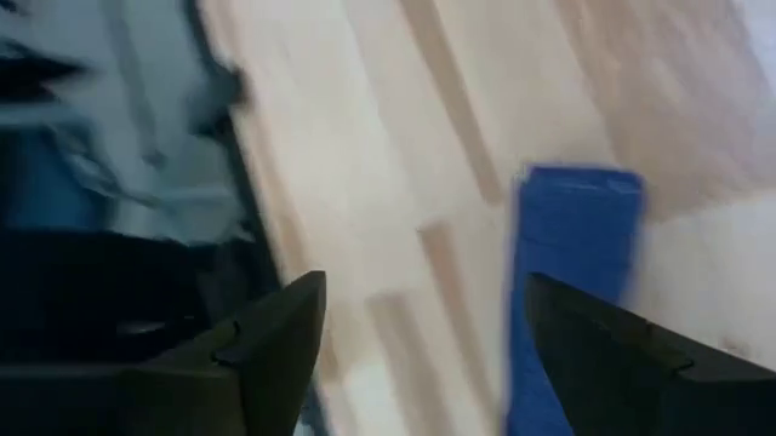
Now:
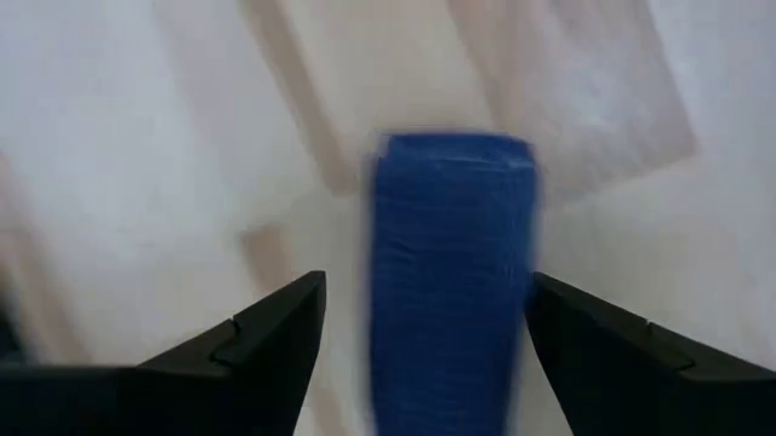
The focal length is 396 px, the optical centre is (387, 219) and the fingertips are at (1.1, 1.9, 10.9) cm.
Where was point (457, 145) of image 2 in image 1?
[582, 176]
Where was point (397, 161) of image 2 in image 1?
[536, 185]
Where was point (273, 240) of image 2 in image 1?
[443, 233]
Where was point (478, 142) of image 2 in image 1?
[597, 174]
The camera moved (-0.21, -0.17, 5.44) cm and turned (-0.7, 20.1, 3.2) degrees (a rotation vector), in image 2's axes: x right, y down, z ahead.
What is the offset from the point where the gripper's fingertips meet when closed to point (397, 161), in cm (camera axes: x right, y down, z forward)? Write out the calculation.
In image 1: (536, 185)
Lens distortion: small
Corrected for the turn = (536, 185) rotated by (0.7, -20.1, -3.2) degrees = (389, 178)
Parallax in y = 178 - 161 = 17 px
Pixels from centre = 178 - 219 = -41 px
Depth = (focal length * move down - pixels from centre * move ahead) / parallax = (396 * (-0.17) - (-41) * 5.44) / 17 = (-67.32 - (-223.04)) / 17 = 155.72 / 17 = 9.2 cm
Right of the camera = (x - centre x) * depth / focal length = (397 - 387) * 9.2 / 396 = 0.2 cm
Down from the camera = (y - centre y) * depth / focal length = (161 - 219) * 9.2 / 396 = -1.3 cm
From the fingertips = (right, down, depth) - fingertips = (0.2, -1.3, 9.2) - (1.1, 1.9, 10.9) = (-0.9, -3.2, -1.7) cm
Is that point where the fingertips would close? no
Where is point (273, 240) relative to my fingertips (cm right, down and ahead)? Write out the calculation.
In image 1: (443, 233)
Lens distortion: small
Corrected for the turn = (443, 233) rotated by (0.7, -20.1, -3.2) degrees = (303, 229)
Parallax in x = 303 - 273 = 30 px
Pixels from centre = 303 - 387 = -84 px
Depth = (focal length * move right - pixels from centre * move ahead) / parallax = (396 * (-0.21) - (-84) * 5.44) / 30 = (-83.16 - (-456.96)) / 30 = 373.8 / 30 = 12.5 cm
Right of the camera = (x - centre x) * depth / focal length = (273 - 387) * 12.5 / 396 = -3.6 cm
Down from the camera = (y - centre y) * depth / focal length = (240 - 219) * 12.5 / 396 = 0.7 cm
From the fingertips = (right, down, depth) - fingertips = (-3.6, 0.7, 12.5) - (1.1, 1.9, 10.9) = (-4.7, -1.2, 1.6) cm
Is that point where the fingertips would close? no
